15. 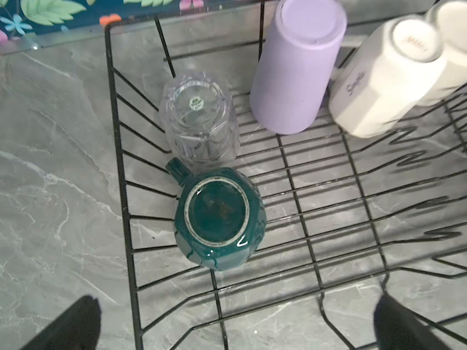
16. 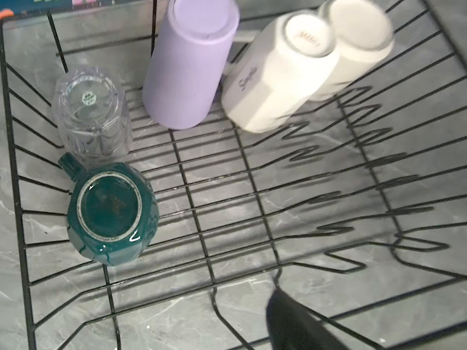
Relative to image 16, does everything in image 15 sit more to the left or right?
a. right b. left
a.
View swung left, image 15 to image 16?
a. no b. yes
a.
